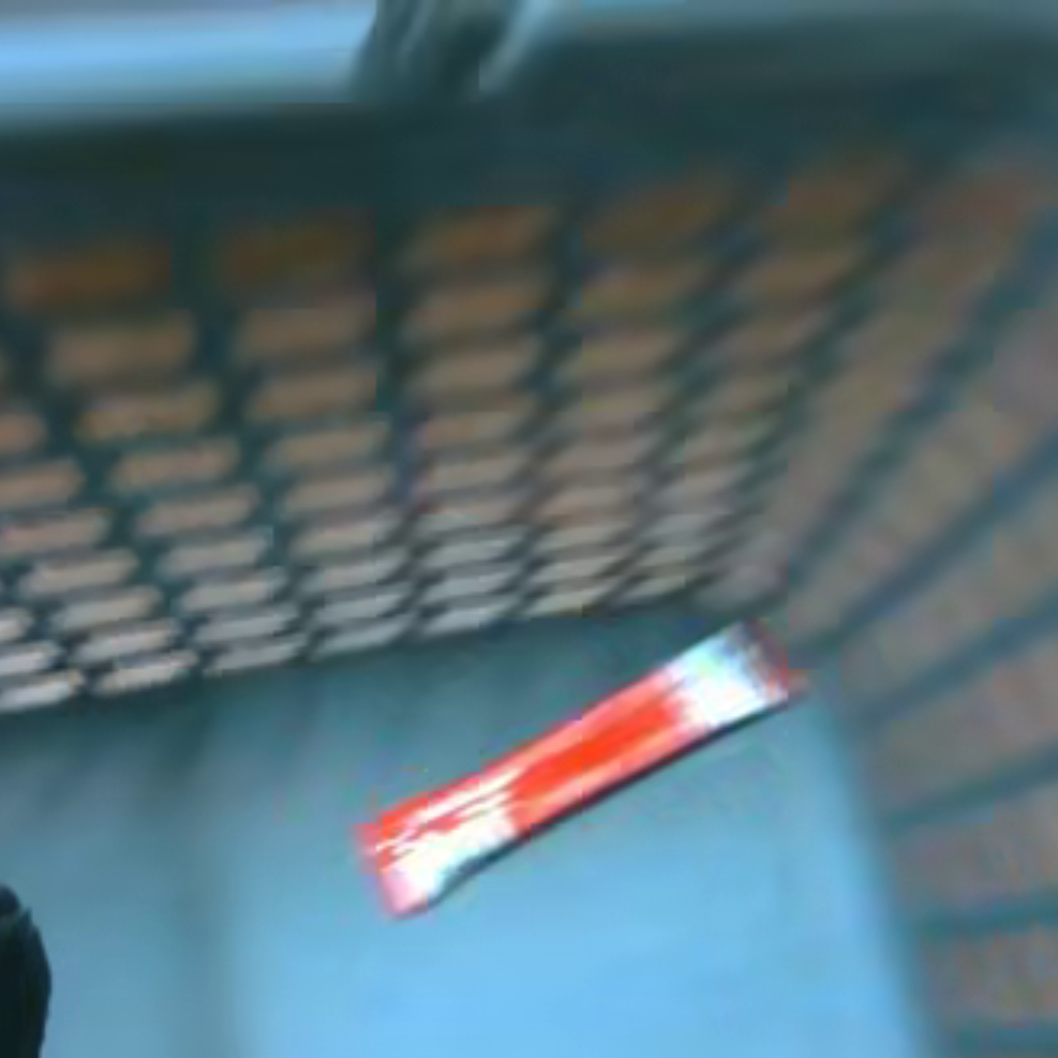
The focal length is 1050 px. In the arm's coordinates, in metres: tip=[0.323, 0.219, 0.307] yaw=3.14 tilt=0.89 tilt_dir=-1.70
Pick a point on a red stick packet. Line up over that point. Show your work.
Red stick packet: at (577, 766)
Spot straight below the gripper: (454, 1023)
Error right in the picture ≈ 0.038 m
Error up in the picture ≈ 0.083 m
Picture right, in the arm's axes = (cos(yaw), sin(yaw)) = (cos(3.14), sin(3.14)) = (-1.000, 0.002)
Picture up, in the arm's axes = (-sin(yaw), cos(yaw)) = (-0.002, -1.000)
Move = error right * picture right + error up * picture up = 0.038 * (-1.000, 0.002) + 0.083 * (-0.002, -1.000) = (-0.038, -0.083) m
Target = tip + move = (0.323, 0.219) + (-0.038, -0.083) = (0.285, 0.136) m
Distance to move = sqrt((-0.038)^2 + (-0.083)^2) = 0.091 m
Lined up before the move (within 0.02 m)? 0.091 >= 0.02, so no
